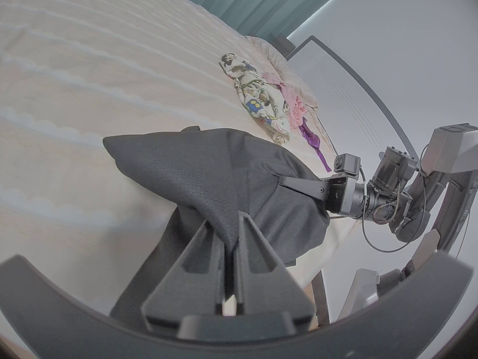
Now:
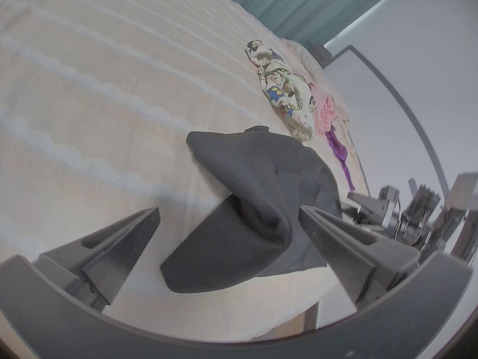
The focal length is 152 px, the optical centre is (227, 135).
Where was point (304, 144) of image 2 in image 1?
[281, 144]
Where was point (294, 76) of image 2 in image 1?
[268, 85]
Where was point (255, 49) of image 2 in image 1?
[229, 62]
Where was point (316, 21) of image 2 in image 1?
[278, 15]
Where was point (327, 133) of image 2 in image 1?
[300, 127]
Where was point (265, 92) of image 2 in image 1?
[245, 105]
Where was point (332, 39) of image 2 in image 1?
[295, 31]
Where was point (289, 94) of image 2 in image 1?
[265, 104]
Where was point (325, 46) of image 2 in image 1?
[288, 38]
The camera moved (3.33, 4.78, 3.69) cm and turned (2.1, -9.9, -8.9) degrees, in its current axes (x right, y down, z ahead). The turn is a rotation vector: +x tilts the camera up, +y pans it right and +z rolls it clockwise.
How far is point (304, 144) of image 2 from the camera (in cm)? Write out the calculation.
Match in image 1: (281, 144)
Lens distortion: too large to triangulate
Estimated depth ≈ 35.0 cm
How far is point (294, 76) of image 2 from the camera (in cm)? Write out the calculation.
Match in image 1: (268, 85)
Lens distortion: too large to triangulate
Estimated depth ≈ 35.2 cm
